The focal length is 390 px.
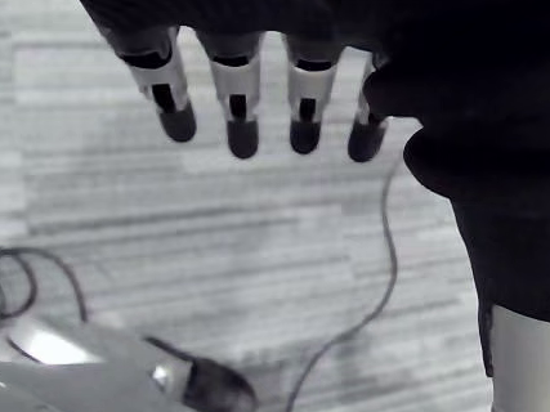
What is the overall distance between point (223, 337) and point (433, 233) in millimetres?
412

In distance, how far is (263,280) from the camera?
60.0cm

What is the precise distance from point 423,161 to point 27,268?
1.943ft

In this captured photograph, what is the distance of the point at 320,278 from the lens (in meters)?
0.622

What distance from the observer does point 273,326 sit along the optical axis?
1.902 feet

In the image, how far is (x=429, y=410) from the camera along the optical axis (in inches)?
23.39

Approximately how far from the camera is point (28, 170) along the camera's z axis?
570 millimetres

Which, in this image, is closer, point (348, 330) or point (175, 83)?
point (175, 83)

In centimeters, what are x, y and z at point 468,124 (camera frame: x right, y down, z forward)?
(2.8, -1.2, 5.9)

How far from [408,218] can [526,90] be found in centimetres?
67.9

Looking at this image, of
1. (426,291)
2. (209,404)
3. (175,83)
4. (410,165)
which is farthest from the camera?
(426,291)

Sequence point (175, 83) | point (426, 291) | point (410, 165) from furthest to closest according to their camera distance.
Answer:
point (426, 291) → point (175, 83) → point (410, 165)

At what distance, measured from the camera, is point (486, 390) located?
0.627m

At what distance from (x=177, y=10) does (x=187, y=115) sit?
8.9cm

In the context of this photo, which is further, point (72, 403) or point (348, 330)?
point (348, 330)

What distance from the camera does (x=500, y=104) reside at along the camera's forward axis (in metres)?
0.054

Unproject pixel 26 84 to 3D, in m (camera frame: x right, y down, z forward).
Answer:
(-0.377, -0.182, 0.610)

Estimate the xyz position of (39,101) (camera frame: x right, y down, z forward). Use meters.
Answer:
(-0.356, -0.156, 0.606)

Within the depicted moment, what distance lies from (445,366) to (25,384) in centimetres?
62.7

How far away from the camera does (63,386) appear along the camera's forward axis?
19.3cm

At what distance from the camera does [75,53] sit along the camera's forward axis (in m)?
0.645

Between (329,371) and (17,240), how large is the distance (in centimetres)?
48.9

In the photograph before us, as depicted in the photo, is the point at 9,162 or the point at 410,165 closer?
the point at 410,165
